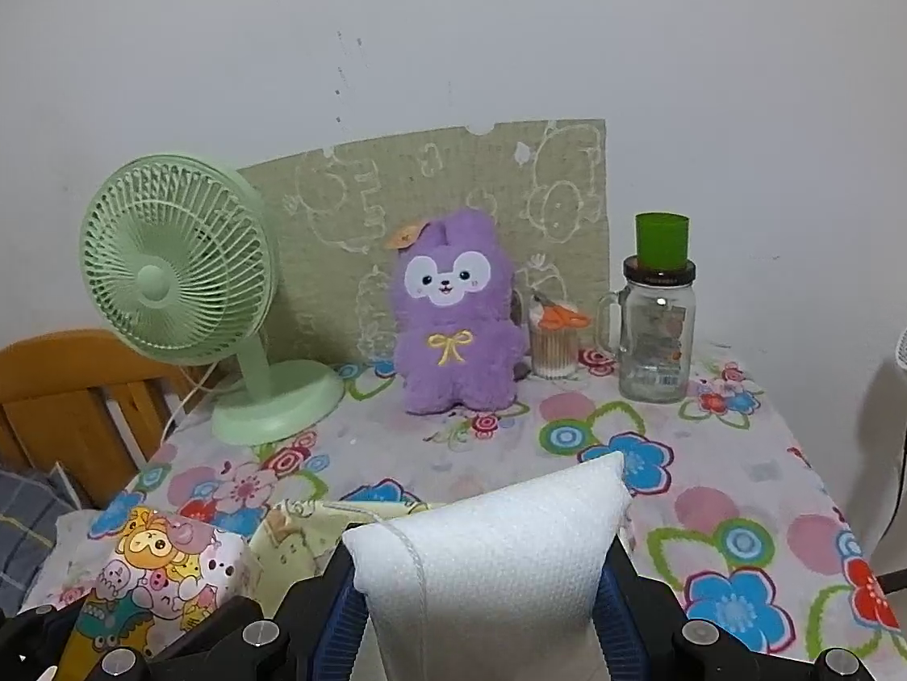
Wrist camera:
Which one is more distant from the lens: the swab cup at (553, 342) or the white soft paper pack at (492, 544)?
The swab cup.
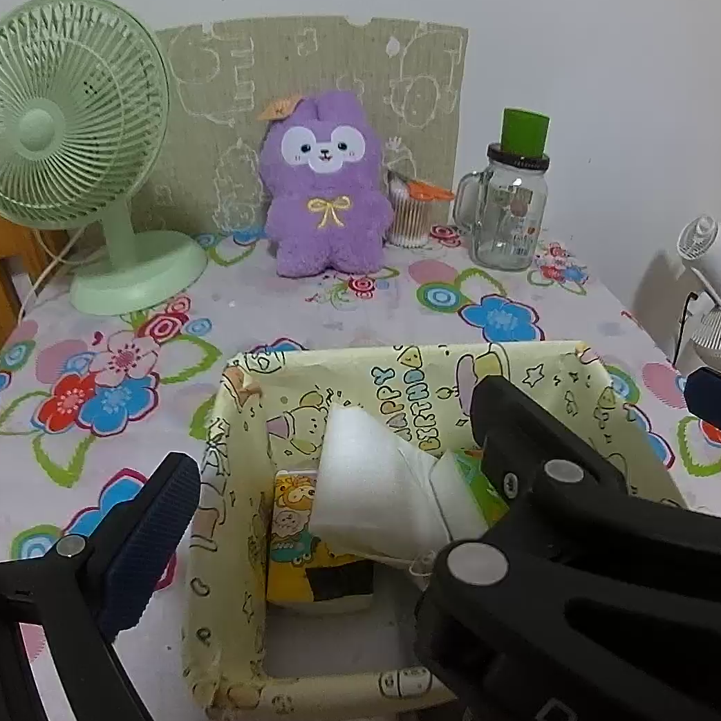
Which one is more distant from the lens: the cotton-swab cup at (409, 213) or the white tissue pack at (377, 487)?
The cotton-swab cup.
